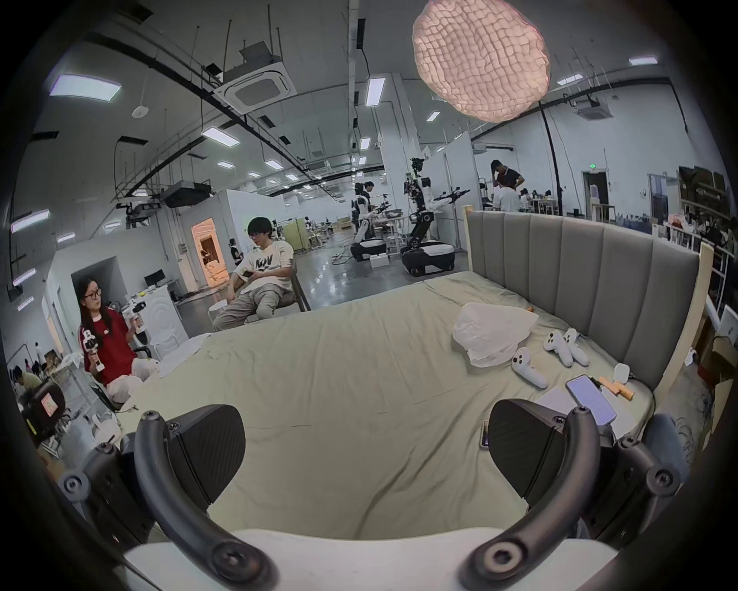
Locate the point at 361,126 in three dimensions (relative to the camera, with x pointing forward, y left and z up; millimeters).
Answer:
(5504, 247, 5314)

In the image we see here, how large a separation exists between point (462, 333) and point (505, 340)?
5.18 inches

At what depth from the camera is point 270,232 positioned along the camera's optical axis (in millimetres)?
1804

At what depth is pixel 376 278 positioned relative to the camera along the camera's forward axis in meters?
3.108

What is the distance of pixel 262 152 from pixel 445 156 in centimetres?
601.1

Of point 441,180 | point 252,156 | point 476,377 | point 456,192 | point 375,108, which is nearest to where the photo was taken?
point 476,377

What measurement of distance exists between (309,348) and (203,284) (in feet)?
25.282

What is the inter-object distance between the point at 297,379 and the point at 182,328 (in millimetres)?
2739

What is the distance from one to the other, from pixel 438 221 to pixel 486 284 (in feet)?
11.606

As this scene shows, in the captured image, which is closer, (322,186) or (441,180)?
(441,180)

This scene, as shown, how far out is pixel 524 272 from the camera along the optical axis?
736 mm

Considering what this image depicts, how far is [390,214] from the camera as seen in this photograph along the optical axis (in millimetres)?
4109

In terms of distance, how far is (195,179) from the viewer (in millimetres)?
4917

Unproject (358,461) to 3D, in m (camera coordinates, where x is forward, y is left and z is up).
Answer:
(0.367, 0.023, -0.340)

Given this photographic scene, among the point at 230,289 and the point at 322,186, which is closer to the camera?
the point at 230,289

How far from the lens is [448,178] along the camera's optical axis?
305.0cm

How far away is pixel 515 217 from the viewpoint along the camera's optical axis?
718mm

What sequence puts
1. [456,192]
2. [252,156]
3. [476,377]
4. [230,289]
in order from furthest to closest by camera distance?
[252,156], [456,192], [230,289], [476,377]

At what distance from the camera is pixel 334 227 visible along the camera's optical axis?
6771 mm

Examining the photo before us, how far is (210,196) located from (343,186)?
181.72 inches

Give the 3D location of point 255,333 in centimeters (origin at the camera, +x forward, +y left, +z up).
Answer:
(106.1, 61.3, -19.8)

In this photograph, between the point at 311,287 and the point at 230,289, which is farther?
the point at 311,287

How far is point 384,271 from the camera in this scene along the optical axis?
131.83 inches
